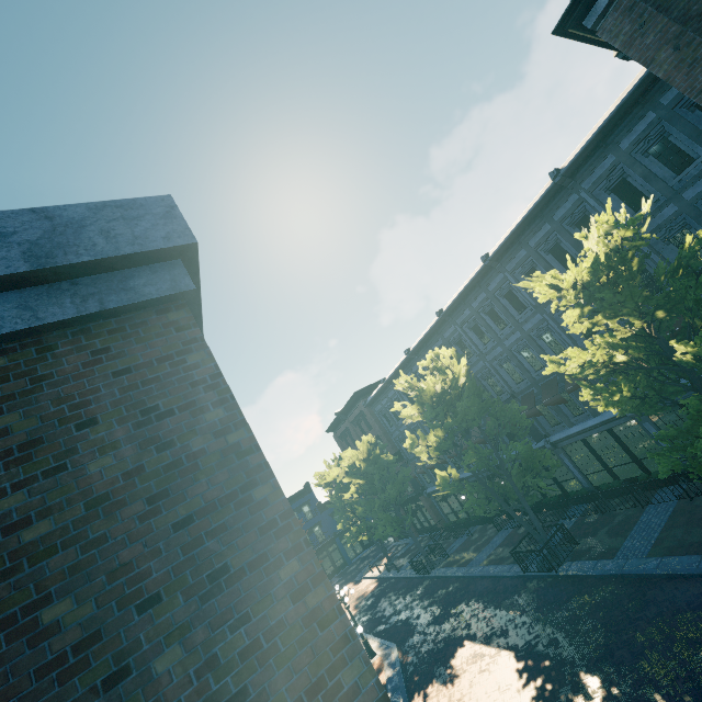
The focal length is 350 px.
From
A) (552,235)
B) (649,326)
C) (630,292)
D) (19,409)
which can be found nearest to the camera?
(19,409)

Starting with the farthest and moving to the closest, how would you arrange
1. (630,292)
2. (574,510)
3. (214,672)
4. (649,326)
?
(574,510) → (649,326) → (630,292) → (214,672)

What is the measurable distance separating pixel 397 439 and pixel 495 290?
61.3ft

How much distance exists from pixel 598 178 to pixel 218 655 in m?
18.9

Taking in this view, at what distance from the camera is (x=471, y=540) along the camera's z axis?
25312mm

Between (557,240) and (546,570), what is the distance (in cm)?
1505

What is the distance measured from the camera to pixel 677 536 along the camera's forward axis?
1248 centimetres

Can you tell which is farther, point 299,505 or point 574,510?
point 299,505

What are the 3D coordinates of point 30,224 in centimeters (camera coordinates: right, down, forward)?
(-240, -95, 263)

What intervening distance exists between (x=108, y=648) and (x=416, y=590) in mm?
26462

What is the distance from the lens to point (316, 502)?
46969mm

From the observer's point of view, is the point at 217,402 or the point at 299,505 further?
the point at 299,505

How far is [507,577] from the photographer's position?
17.4 m

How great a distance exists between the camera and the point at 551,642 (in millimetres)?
11750

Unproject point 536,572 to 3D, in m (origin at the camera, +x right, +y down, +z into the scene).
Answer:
(8.38, 9.96, 15.82)

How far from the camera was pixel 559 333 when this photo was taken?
17922mm

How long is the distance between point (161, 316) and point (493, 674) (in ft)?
52.4

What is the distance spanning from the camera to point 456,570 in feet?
71.3

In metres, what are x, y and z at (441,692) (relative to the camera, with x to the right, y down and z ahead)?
(3.30, 12.45, 12.79)

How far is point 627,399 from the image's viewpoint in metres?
9.75

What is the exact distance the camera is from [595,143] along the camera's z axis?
13.9 metres

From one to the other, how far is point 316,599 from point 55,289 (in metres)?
2.84

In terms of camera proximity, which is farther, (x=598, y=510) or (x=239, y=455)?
(x=598, y=510)
